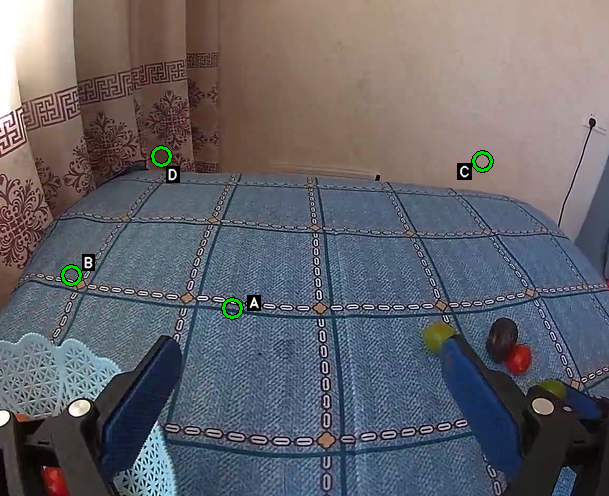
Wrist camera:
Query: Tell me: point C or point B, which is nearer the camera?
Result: point B
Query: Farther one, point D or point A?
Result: point D
